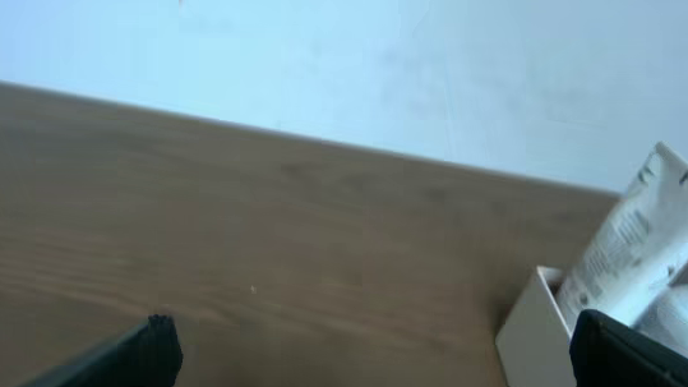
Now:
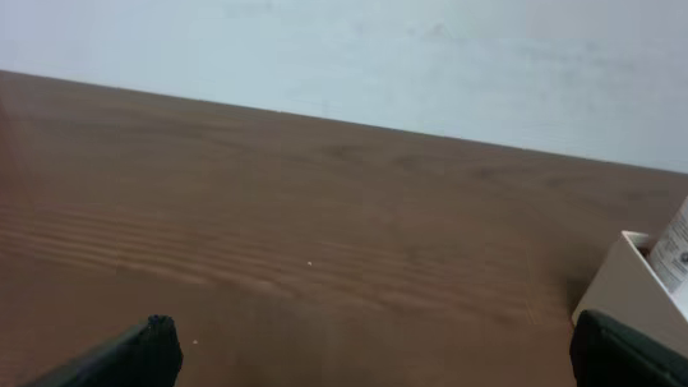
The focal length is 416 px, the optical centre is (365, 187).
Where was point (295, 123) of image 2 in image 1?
[247, 137]
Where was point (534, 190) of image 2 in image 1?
[473, 211]
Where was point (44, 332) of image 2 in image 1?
out of view
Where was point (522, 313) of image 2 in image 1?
[451, 337]
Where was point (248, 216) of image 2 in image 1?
[194, 239]
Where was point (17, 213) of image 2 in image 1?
out of view
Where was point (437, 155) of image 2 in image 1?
[385, 173]
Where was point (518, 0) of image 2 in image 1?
[465, 30]
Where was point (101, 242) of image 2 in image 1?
[39, 268]
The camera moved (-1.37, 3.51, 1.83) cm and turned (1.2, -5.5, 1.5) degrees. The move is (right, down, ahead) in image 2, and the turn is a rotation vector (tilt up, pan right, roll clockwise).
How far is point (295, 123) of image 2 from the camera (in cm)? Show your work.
Same point in image 1: (247, 137)
Lens distortion: small
Without the rotation = (247, 137) rotated by (-1.2, 5.5, -1.5) degrees = (288, 149)
Parallax in y = 149 − 123 = 26 px
Pixels from centre = 149 − 187 = -38 px
Depth = (focal length × move down − pixels from centre × move ahead) ÷ parallax = (416 × 3.51 − (-38) × 1.83) ÷ 26 = (1460.16 − (-69.54)) ÷ 26 = 1529.7 ÷ 26 = 58.8 cm
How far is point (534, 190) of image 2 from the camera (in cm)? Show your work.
Same point in image 1: (473, 211)
Lens distortion: small
Without the rotation = (473, 211) rotated by (-1.2, 5.5, -1.5) degrees = (518, 217)
Parallax in y = 217 − 190 = 27 px
Pixels from centre = 217 − 187 = 30 px
Depth = (focal length × move down − pixels from centre × move ahead) ÷ parallax = (416 × 3.51 − 30 × 1.83) ÷ 27 = (1460.16 − 54.9) ÷ 27 = 1405.26 ÷ 27 = 52.0 cm
